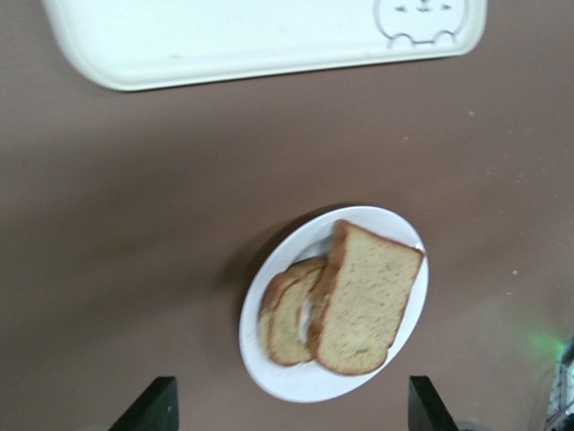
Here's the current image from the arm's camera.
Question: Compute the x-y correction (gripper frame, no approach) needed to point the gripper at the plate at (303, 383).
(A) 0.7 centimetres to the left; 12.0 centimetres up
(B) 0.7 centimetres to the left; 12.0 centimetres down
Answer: B

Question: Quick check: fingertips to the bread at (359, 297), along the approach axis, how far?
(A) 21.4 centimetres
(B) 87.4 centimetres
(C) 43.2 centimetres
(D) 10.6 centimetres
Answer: A

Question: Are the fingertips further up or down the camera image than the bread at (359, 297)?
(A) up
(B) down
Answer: B

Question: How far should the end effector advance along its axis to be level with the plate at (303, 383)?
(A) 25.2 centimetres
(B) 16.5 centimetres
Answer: A

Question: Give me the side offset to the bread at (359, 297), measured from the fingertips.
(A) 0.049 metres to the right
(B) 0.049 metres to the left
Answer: A

